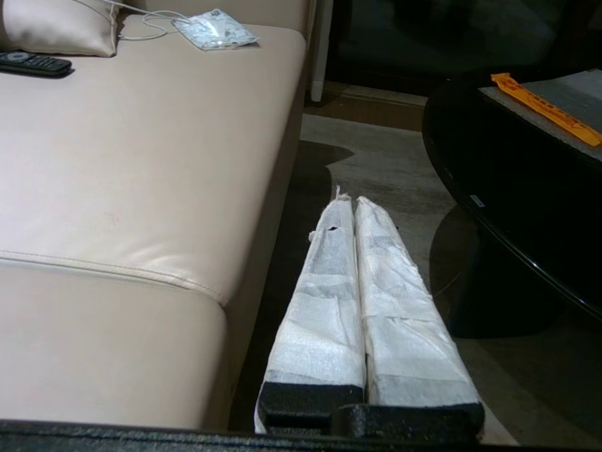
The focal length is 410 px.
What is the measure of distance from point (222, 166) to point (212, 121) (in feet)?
0.365

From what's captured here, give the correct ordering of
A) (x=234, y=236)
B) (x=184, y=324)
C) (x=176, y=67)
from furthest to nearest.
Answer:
(x=176, y=67)
(x=234, y=236)
(x=184, y=324)

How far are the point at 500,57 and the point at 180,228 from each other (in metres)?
1.702

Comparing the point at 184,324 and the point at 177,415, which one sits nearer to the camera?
the point at 177,415

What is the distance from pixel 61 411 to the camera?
0.296 meters

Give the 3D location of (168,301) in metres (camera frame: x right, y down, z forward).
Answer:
(-0.124, 0.071, 0.383)

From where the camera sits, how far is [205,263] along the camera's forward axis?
16.59 inches

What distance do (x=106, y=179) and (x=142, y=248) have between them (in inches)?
5.07

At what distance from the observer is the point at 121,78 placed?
685 mm

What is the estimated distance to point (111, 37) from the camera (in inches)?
29.65

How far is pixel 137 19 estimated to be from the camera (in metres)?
0.899

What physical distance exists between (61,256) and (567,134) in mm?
799

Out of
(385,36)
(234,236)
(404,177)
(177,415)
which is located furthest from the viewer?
(385,36)

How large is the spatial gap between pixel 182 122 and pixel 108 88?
0.512ft

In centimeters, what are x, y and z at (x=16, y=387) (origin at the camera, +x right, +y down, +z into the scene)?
(-21.4, 12.1, 30.7)

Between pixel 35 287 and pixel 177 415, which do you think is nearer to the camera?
pixel 177 415

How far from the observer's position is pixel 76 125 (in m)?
0.575

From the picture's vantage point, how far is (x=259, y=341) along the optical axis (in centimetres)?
83.8

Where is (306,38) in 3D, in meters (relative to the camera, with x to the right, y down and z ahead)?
(0.015, -0.455, 0.991)

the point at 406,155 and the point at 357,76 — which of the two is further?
the point at 357,76

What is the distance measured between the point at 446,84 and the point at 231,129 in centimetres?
47.8

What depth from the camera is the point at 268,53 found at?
82.8 cm

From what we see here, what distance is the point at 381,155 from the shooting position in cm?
142.0
